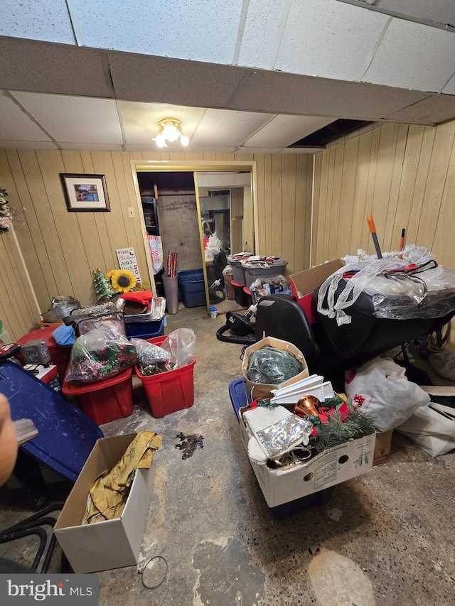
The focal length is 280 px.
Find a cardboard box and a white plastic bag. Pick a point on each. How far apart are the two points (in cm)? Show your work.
Cardboard box: at (106, 533), depth ≈ 99.7 cm
White plastic bag: at (385, 392), depth ≈ 127.4 cm
Offset across the image ≈ 122.1 cm
Depth offset = 127.4 - 99.7 = 27.7 cm
Distance = √(offset across the image² + depth offset²) = √(122.1² + 27.7²) = 125.2 cm
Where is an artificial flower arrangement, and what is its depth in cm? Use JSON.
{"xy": [325, 425], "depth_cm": 100.8}
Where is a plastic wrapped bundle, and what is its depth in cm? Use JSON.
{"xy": [100, 355], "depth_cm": 157.2}
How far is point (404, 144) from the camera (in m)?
2.160
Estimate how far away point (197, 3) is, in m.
1.000
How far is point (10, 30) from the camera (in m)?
0.929
